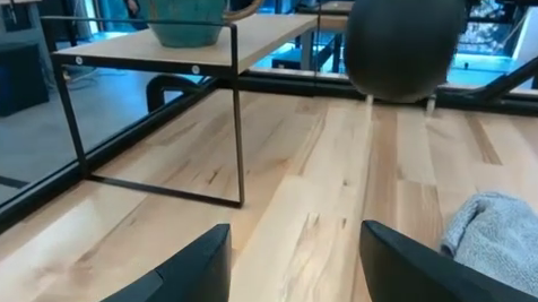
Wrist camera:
<question>Find: distance between gripper tips and the grey cloth located at [529, 253]. Roughly is fine. Tell me briefly.</question>
<answer>The separation between the fingertips and the grey cloth located at [529, 253] measures 28 cm.</answer>
